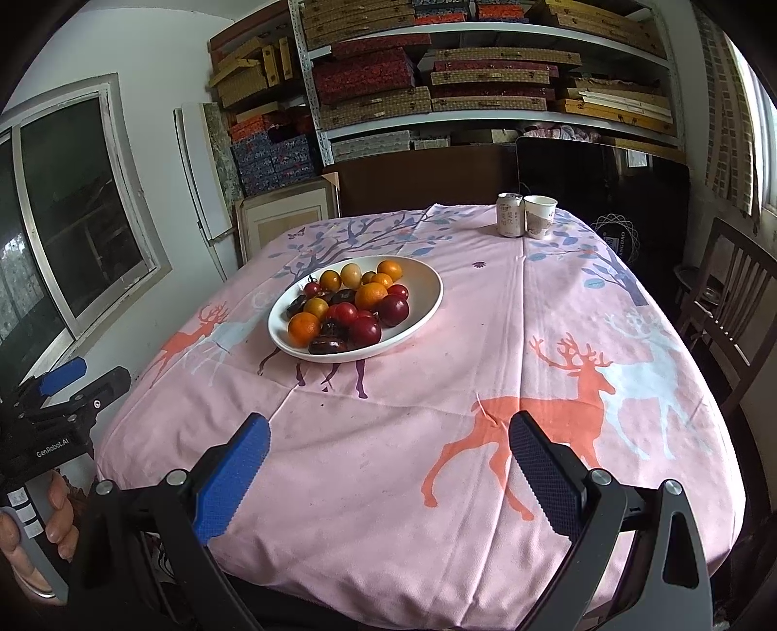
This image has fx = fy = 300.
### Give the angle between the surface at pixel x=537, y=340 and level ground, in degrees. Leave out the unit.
0

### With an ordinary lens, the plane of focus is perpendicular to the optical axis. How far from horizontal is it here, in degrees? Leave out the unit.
55

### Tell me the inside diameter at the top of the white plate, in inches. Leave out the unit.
9.5

